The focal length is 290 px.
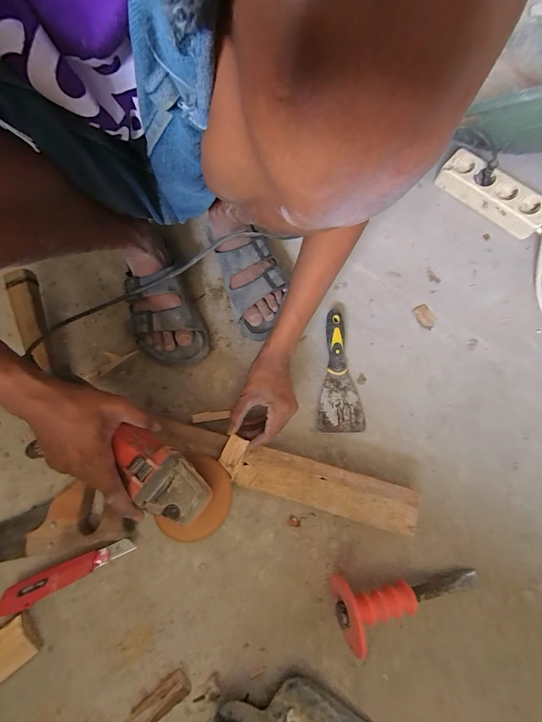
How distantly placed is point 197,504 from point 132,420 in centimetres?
12.1

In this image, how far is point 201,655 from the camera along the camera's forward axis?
1.225 feet

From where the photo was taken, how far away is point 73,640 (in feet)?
1.25

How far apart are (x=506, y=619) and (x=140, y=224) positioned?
0.75 metres

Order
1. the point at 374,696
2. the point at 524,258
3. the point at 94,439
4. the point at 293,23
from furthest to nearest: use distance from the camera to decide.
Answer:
the point at 524,258 → the point at 374,696 → the point at 94,439 → the point at 293,23

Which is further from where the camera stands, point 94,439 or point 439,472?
point 439,472

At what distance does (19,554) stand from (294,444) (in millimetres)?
414

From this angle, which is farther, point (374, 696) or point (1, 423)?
point (1, 423)

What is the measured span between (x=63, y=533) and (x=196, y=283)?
42.5cm

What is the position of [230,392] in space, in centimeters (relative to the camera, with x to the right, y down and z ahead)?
(-6.6, 5.1, 46.7)

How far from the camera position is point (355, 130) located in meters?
0.09

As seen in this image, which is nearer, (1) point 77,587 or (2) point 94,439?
(2) point 94,439

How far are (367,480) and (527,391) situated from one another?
0.31 m

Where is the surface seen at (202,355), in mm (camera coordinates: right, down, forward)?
(-109, -9, 456)

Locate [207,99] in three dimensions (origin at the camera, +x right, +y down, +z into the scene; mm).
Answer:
(-29, -121, 133)

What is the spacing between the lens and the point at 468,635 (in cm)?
37.8

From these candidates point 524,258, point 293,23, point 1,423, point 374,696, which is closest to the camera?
point 293,23

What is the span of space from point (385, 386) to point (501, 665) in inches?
14.96

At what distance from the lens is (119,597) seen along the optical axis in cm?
39.3

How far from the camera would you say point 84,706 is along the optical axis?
0.36 m

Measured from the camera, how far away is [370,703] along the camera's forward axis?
356 mm

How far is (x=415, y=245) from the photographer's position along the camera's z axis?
55.1 cm

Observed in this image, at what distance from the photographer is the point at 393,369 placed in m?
0.47
